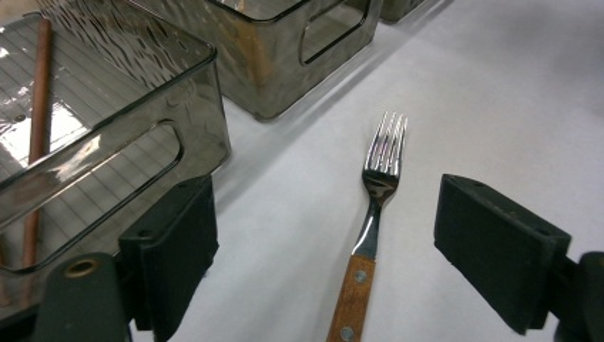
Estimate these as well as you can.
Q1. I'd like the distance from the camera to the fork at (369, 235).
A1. About 171 mm

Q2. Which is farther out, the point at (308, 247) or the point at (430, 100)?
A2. The point at (430, 100)

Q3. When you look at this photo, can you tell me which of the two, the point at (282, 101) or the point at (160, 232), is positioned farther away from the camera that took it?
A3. The point at (282, 101)

